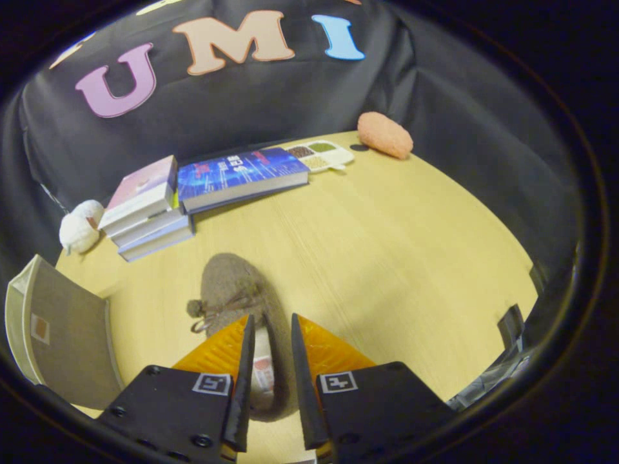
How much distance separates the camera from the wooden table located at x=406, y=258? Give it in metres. I'd estimate 0.320 m.
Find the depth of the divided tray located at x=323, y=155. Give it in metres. About 0.550 m from the camera.
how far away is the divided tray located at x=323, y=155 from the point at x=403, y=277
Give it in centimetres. It's about 42.0 cm.
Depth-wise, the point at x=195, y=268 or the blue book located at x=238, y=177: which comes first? The point at x=195, y=268 sits closer.
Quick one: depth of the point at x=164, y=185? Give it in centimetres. Roughly 33.2 cm.
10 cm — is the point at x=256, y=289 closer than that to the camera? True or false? False
